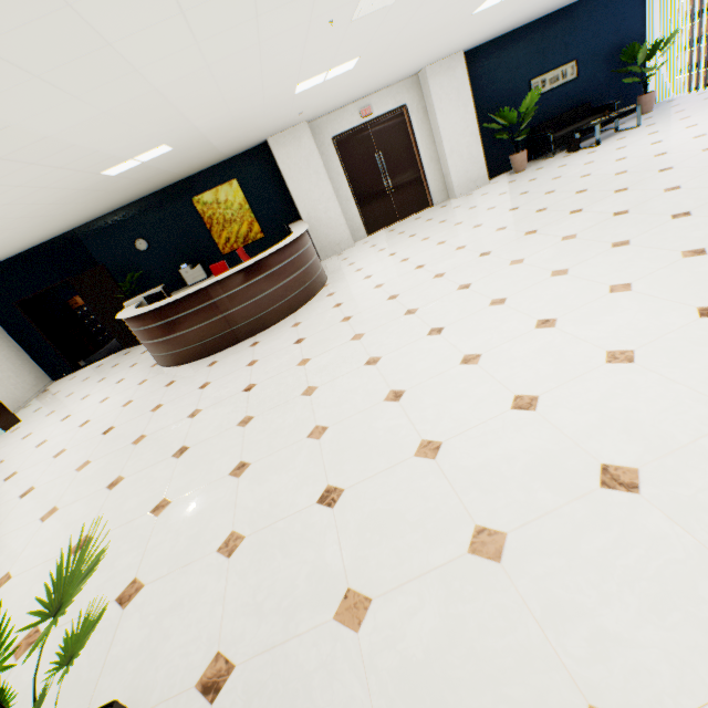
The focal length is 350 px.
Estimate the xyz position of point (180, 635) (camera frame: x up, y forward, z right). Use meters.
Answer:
(-1.59, 2.00, -0.98)

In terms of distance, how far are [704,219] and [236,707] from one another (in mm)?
5477

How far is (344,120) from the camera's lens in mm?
8617

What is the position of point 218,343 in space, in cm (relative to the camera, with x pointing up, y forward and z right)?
(18, 607, -232)

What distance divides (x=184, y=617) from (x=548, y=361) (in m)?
2.99

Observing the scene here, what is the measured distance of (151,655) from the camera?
197cm

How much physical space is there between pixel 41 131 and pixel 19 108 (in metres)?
0.54

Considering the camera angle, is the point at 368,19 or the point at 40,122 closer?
the point at 40,122

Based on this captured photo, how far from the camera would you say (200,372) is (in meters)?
5.64

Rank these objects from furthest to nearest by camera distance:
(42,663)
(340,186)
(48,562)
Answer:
(340,186) → (48,562) → (42,663)

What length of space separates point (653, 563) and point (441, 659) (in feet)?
3.15

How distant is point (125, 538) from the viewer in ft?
9.52

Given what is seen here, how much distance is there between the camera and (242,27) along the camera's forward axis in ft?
9.07

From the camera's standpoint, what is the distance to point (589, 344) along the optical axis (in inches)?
107

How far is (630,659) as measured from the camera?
4.14 ft

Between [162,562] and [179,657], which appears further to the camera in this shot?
[162,562]

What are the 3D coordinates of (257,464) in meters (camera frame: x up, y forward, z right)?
(-0.95, 3.06, -0.84)

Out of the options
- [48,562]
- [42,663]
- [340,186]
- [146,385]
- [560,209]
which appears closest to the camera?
[42,663]

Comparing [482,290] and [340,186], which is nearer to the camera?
[482,290]

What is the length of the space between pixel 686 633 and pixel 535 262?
3830mm

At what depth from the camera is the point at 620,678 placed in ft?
4.05

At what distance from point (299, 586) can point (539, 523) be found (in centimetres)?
133

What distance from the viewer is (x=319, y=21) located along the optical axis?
10.8 feet
